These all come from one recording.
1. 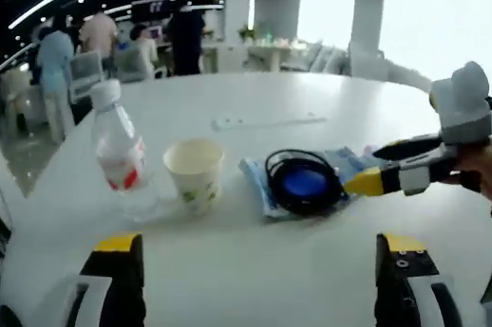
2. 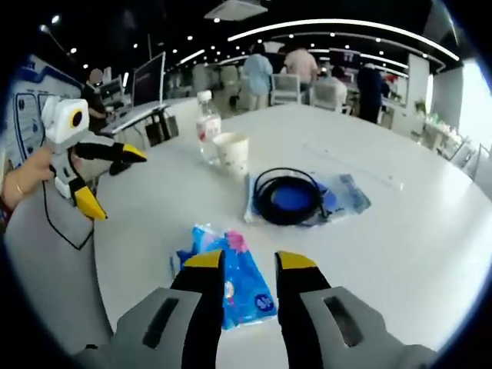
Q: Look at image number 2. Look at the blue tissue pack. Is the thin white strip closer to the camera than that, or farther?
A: Farther
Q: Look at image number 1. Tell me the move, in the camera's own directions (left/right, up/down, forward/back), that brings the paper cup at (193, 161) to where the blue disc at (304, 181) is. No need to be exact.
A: Right by 15 cm / down by 3 cm / forward by 5 cm
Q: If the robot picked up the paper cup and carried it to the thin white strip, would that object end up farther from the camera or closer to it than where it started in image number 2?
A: Farther
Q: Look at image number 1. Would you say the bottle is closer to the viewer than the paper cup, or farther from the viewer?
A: Closer
